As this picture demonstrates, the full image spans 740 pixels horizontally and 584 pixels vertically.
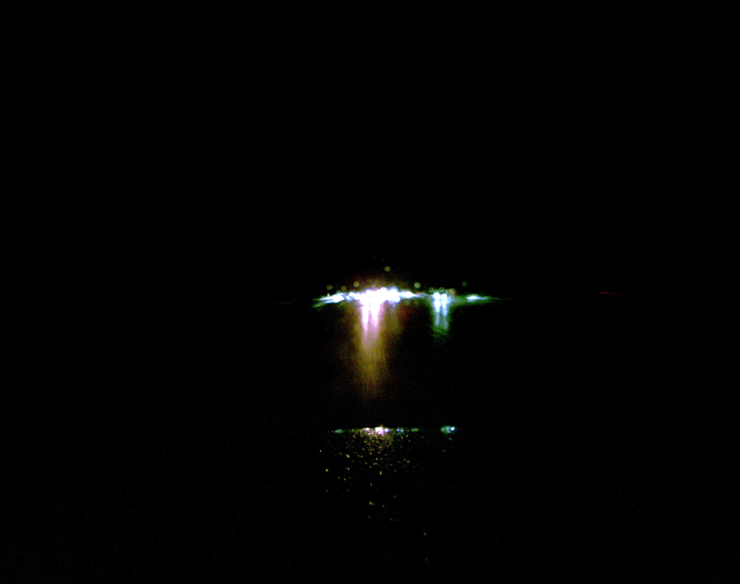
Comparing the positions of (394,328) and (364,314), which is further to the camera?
(364,314)

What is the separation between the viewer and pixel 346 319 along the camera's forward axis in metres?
16.4

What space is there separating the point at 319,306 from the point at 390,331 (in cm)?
2147

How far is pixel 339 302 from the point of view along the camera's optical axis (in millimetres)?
39420

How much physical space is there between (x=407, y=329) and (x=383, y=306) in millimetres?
18458

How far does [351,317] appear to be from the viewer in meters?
17.6

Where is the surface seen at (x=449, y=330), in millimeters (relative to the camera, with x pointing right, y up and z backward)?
(3230, -1453, -10724)

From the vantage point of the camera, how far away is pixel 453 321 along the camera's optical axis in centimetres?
1338

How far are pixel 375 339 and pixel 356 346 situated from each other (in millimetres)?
1227

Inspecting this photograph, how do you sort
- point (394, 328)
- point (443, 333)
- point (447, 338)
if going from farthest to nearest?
point (394, 328) > point (443, 333) > point (447, 338)

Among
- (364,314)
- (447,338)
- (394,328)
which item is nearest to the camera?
(447,338)

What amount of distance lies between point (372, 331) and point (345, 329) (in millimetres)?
1697

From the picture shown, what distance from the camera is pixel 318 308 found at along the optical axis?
1170 inches

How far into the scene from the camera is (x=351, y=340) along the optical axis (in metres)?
9.24

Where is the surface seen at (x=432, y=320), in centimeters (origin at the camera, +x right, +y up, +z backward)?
(340, -143, -1438)

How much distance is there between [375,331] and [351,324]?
267cm

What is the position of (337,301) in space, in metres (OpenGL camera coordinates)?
(-5.06, -1.03, -39.22)

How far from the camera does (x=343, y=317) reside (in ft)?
59.5

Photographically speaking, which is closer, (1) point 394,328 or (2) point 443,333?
(2) point 443,333

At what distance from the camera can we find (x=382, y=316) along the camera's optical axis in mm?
18148

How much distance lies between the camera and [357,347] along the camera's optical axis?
799 centimetres

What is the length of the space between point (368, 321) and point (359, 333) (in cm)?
442
